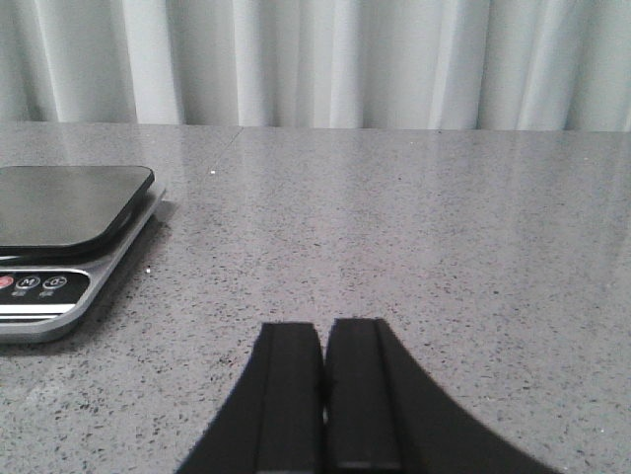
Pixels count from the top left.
Q1. Find a scale. Give the pixel, then the depth in centimetres.
A1. (60, 247), 30.0 centimetres

